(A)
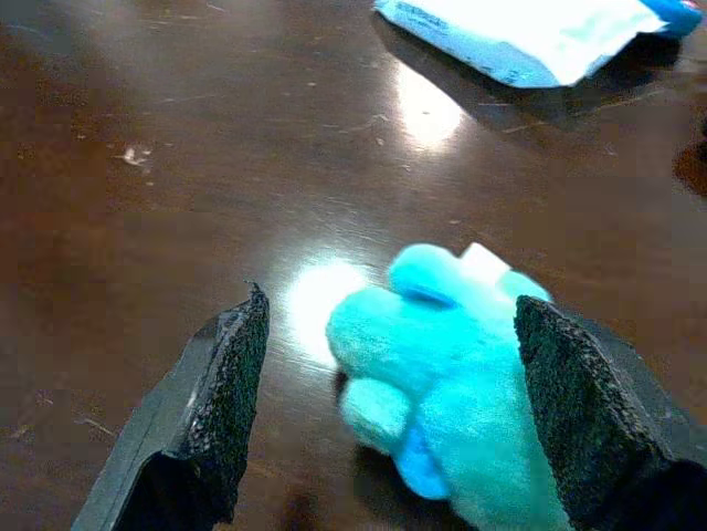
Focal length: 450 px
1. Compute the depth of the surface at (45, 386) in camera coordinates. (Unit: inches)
It's roughly 6 in from the lens.
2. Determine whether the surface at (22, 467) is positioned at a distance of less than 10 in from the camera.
Yes
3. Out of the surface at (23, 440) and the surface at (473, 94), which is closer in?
The surface at (23, 440) is nearer.
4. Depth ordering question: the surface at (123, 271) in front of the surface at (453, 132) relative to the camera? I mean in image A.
Yes
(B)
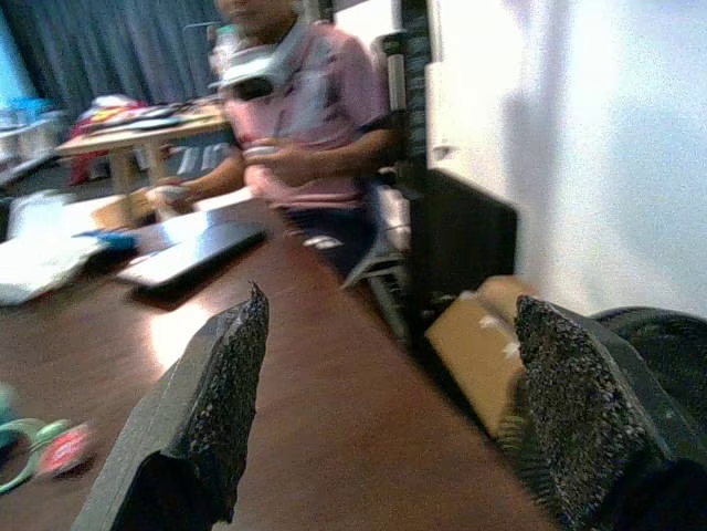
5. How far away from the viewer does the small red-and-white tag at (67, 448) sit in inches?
Around 11 in.
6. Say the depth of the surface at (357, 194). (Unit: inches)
It's about 41 in away.
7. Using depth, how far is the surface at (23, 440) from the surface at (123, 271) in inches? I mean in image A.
Approximately 3 in.
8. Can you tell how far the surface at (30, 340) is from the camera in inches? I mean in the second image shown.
Approximately 16 in.
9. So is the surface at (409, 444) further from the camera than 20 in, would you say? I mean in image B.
No
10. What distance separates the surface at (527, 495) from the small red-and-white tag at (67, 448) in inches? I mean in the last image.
Just about 11 in.
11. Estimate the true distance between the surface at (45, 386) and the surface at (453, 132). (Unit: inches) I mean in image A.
Looks like 8 in.
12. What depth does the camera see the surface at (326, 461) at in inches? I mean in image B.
Estimated at 10 in.
